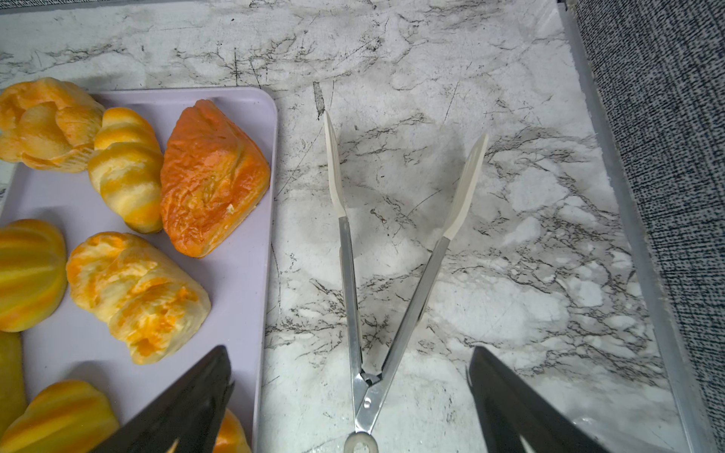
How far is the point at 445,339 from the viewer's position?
22.1 cm

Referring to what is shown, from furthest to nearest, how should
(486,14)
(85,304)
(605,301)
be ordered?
(486,14)
(605,301)
(85,304)

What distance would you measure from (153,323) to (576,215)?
14.88 inches

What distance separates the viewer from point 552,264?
0.766ft

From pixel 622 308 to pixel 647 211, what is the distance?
0.136 metres

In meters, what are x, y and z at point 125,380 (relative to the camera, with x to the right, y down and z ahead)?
(-0.197, 0.133, 0.221)

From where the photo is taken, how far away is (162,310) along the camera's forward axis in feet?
0.648

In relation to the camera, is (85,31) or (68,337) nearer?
(68,337)

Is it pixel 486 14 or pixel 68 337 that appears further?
pixel 486 14

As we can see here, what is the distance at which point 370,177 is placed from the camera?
258mm

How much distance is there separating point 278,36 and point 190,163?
190mm

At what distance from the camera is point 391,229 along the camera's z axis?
0.245 m

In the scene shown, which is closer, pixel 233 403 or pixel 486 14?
pixel 233 403

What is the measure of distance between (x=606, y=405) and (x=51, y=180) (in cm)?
55.3

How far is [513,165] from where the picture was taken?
0.843 feet

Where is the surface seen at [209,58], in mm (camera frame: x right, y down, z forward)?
(-168, -176, 300)

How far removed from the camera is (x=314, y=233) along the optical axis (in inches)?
9.70

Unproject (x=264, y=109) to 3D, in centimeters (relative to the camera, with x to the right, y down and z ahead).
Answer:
(-9.5, -11.0, 27.6)

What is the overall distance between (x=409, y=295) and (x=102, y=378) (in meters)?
0.278

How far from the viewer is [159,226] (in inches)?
9.39

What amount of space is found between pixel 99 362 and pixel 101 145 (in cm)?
18.5

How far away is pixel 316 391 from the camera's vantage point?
215mm

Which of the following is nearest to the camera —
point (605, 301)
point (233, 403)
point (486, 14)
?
point (233, 403)
